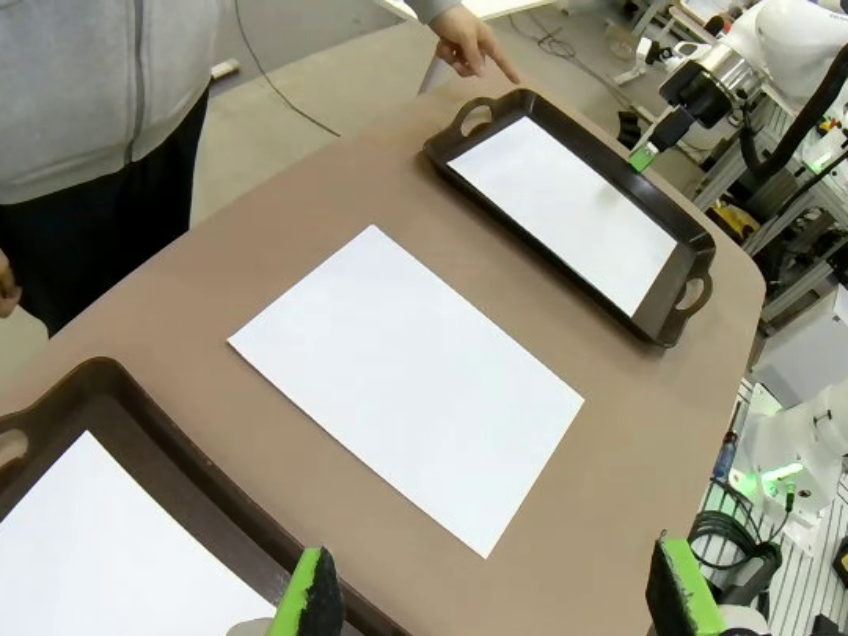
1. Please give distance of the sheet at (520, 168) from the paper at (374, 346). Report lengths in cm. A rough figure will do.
36 centimeters
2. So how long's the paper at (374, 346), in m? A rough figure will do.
0.30 meters
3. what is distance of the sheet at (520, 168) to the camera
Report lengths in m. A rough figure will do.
0.73 meters
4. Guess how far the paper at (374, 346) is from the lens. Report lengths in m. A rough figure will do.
0.53 meters
